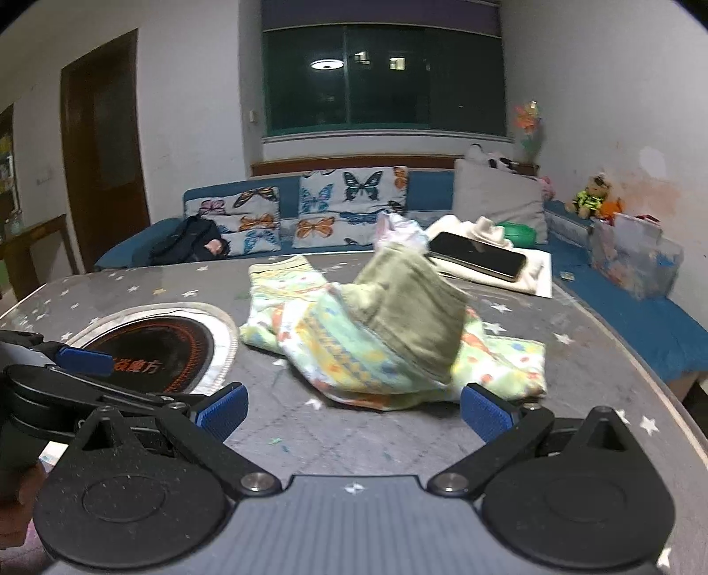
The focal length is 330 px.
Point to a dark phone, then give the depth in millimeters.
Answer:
(478, 255), 501 millimeters

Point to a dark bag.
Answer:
(186,243)

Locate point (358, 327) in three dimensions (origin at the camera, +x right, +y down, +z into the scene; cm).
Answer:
(0.4, 1.5, 24.7)

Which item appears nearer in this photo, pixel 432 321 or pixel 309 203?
pixel 432 321

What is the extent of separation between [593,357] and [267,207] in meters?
1.80

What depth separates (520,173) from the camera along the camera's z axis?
204.8cm

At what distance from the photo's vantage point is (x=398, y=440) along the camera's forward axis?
0.752 feet

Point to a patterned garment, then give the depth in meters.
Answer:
[354, 349], 0.248 meters

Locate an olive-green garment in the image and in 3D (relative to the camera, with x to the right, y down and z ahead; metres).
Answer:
(411, 309), at (0.039, 0.002, 0.220)

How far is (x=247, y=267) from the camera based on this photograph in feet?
1.88

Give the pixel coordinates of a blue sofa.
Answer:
(434, 185)

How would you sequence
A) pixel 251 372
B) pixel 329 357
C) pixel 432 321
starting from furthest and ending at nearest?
pixel 251 372
pixel 329 357
pixel 432 321

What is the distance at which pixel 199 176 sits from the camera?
1.90 m

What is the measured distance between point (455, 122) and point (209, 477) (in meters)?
2.96

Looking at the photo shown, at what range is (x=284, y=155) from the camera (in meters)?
2.34

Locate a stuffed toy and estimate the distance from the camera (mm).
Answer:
(590, 194), 1437 mm

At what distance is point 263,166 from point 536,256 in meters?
2.02

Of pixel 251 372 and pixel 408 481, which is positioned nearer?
pixel 408 481

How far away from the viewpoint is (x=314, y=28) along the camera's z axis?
2012 mm

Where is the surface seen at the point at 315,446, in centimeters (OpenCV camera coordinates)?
(-2.8, 10.4, 22.9)

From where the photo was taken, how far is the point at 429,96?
7.554 feet

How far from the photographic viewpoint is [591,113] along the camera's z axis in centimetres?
130.3

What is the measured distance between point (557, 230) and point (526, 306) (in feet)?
5.21
